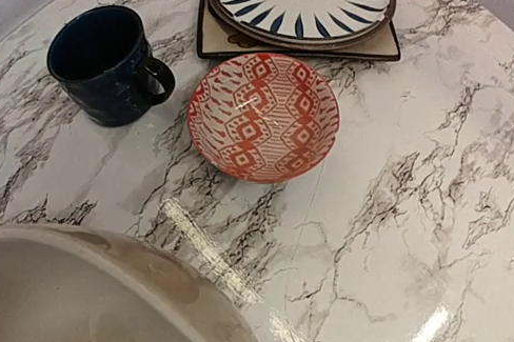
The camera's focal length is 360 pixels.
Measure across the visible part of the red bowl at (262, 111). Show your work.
True size ~ 11.6 cm
Opposite edges: (189, 118), (338, 118)
Size in pixels = 338 - 189 = 149 px
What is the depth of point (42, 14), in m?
0.38
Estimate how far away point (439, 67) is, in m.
0.35
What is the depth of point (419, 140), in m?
0.32
